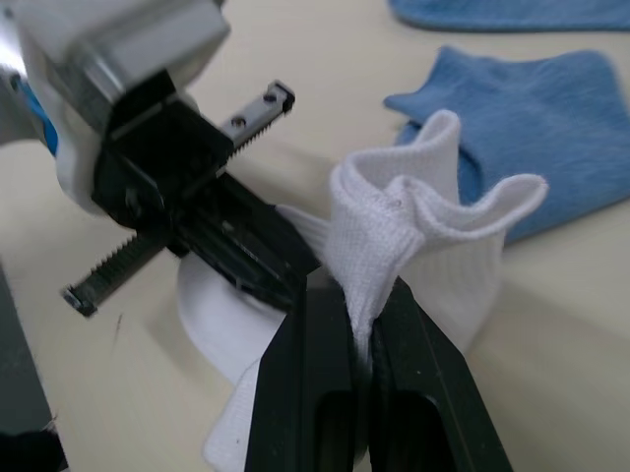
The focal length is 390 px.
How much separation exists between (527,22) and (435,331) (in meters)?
0.263

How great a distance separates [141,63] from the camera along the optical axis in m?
0.099

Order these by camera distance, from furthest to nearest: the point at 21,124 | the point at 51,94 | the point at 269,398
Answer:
1. the point at 21,124
2. the point at 51,94
3. the point at 269,398

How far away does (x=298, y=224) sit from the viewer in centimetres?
17.3

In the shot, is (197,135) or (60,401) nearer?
(197,135)

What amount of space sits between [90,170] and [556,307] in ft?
0.615

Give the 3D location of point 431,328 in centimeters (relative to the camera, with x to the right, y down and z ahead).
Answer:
(1.9, 1.6, 6.4)

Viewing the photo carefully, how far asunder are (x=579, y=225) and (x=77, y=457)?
241mm

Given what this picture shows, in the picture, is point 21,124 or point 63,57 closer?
point 63,57

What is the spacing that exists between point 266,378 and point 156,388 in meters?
0.140

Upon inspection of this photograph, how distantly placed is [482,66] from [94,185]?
0.206m

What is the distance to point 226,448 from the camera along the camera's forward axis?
0.087 meters

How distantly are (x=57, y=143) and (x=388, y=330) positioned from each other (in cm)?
15.0

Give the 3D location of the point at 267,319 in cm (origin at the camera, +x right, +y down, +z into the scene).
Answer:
(-2.0, 3.6, 16.3)

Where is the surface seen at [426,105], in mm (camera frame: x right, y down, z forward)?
(60, -68, 206)

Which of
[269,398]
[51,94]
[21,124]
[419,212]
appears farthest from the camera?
[21,124]

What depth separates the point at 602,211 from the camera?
0.164m

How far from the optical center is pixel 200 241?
14.6cm

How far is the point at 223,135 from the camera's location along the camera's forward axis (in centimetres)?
14.0

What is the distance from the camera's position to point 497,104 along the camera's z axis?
19.4 centimetres

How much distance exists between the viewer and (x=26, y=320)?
0.221 metres

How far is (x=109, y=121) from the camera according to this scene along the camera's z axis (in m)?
0.116

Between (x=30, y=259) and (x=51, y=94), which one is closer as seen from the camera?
(x=51, y=94)
